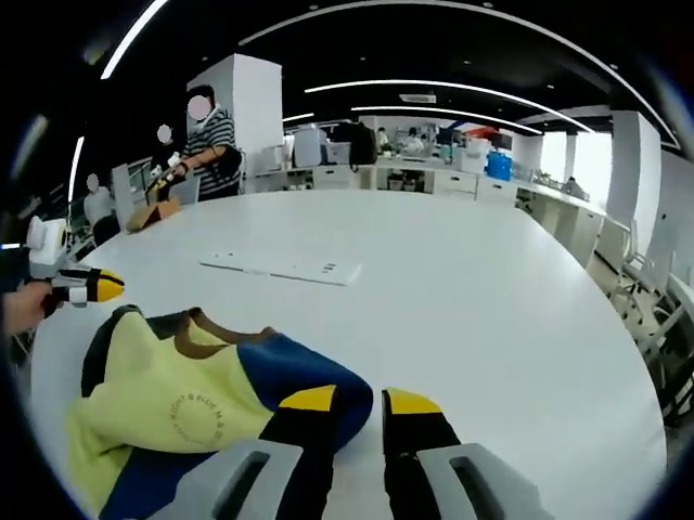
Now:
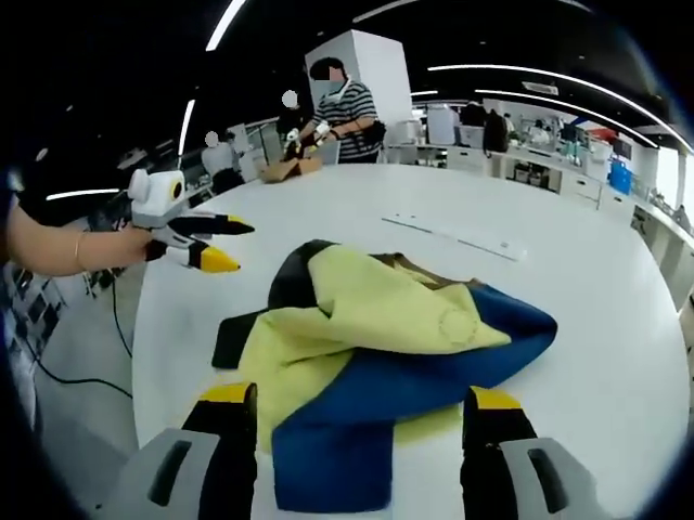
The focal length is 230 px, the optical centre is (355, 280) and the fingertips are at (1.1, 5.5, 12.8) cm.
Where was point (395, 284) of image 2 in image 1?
[147, 363]
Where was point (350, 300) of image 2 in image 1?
[109, 389]
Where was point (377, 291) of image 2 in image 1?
[132, 374]
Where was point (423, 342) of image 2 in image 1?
[163, 442]
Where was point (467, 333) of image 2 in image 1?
[212, 428]
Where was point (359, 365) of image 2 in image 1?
[136, 461]
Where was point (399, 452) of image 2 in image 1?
out of view
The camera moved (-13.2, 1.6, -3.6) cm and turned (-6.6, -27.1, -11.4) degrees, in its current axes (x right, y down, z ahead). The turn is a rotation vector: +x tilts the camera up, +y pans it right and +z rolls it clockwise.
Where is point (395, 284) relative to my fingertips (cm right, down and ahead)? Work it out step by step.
Match in image 1: (147, 363)
Lens distortion: too large to triangulate
Estimated depth ≈ 21.0 cm
Right of the camera = (x − centre x) × depth / focal length = (395 − 355) × 21.0 / 230 = 3.7 cm
Down from the camera = (y − centre y) × depth / focal length = (284 − 280) × 21.0 / 230 = 0.4 cm
From the fingertips = (right, down, depth) − fingertips = (3.7, 0.4, 21.0) − (1.1, 5.5, 12.8) = (2.6, -5.1, 8.2) cm
Between the fingers? no
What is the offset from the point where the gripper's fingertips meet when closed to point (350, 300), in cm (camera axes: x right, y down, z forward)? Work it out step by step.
Match in image 1: (109, 389)
Lens distortion: too large to triangulate
Estimated depth ≈ 19.8 cm
Right of the camera = (x − centre x) × depth / focal length = (350 − 355) × 19.8 / 230 = -0.4 cm
Down from the camera = (y − centre y) × depth / focal length = (300 − 280) × 19.8 / 230 = 1.7 cm
From the fingertips = (right, down, depth) − fingertips = (-0.4, 1.7, 19.8) − (1.1, 5.5, 12.8) = (-1.5, -3.8, 7.0) cm
Between the fingers? no
